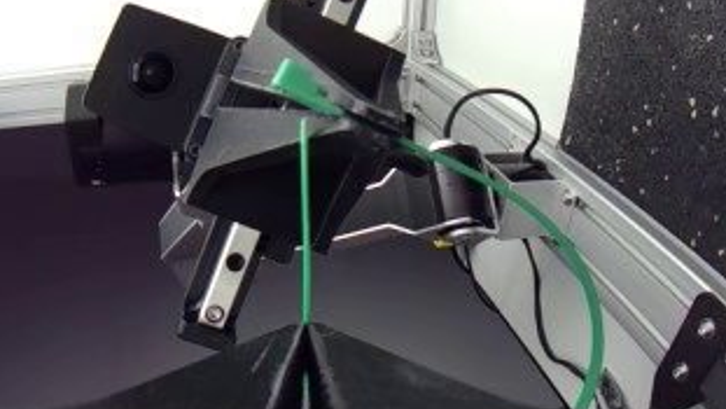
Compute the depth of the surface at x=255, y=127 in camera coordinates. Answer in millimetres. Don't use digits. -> One hundred twenty-nine millimetres
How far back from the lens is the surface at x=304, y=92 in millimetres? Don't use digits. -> Ninety-six millimetres
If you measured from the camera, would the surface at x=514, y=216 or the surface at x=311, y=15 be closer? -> The surface at x=311, y=15
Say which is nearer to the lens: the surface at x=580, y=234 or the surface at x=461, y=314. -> The surface at x=580, y=234
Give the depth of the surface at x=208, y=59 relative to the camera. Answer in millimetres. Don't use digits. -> One hundred eighty-two millimetres
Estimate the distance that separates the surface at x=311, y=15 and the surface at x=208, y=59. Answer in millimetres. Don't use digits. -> Forty-seven millimetres
